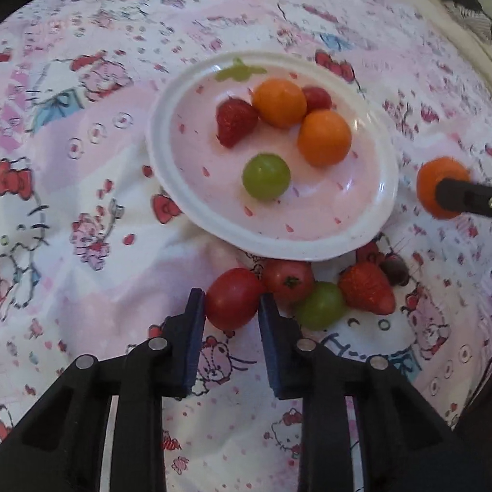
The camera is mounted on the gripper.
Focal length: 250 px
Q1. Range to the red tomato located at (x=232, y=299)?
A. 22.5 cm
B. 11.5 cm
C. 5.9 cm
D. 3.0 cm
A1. B. 11.5 cm

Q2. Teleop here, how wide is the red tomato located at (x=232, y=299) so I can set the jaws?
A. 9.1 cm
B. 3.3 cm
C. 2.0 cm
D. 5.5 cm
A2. B. 3.3 cm

